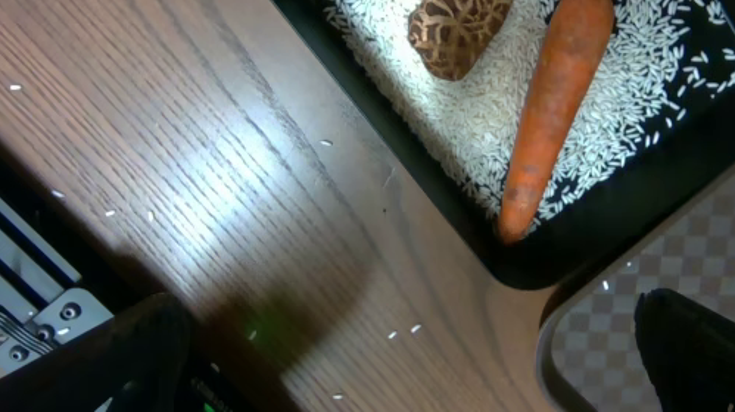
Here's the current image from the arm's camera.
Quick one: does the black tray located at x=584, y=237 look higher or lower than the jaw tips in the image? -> The black tray located at x=584, y=237 is higher in the image.
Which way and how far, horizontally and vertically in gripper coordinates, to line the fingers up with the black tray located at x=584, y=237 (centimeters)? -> It's 9.4 cm to the right and 8.7 cm down.
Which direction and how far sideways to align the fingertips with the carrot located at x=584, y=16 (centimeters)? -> Should be 7.9 cm to the right.
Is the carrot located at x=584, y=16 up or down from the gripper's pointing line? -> For pointing at the carrot located at x=584, y=16, the required vertical shift in gripper coordinates is up.
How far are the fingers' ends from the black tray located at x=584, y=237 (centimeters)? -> 19.2 cm in a straight line.
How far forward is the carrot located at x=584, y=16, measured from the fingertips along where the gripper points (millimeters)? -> Roughly 154 mm.
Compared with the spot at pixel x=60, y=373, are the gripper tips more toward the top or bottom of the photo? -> The gripper tips are nearer the top of the photo than the spot at pixel x=60, y=373.
